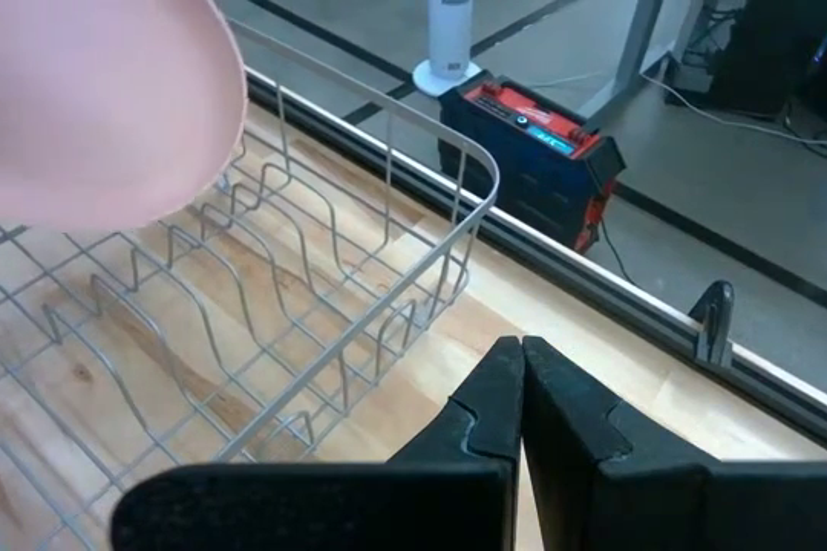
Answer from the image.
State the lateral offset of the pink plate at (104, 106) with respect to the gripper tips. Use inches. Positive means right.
-8.7

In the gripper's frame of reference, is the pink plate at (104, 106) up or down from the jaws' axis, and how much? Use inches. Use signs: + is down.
-1.8

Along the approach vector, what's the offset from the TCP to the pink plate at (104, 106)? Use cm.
18.9

